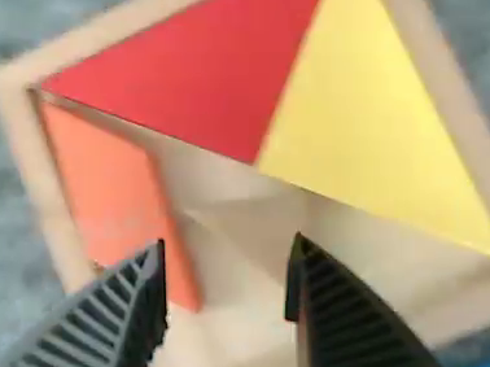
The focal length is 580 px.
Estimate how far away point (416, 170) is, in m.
0.157
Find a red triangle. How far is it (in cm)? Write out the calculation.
Location: (200, 78)
Edge pixels: (191, 6), (260, 141)
Size in pixels = sqrt((260 - 191)^2 + (141 - 6)^2) = 152 px
Actual size ≈ 4.4 cm
Depth = focal length * actual size / size in pixels = 580 * 4.4 / 152 = 16.8 cm
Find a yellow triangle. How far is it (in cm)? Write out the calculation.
Location: (359, 136)
Edge pixels: (277, 176), (430, 99)
Size in pixels = sqrt((430 - 277)^2 + (176 - 99)^2) = 171 px
Actual size ≈ 4.6 cm
Depth = focal length * actual size / size in pixels = 580 * 4.6 / 171 = 15.6 cm
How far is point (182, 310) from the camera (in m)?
0.168
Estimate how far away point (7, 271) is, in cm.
18.2
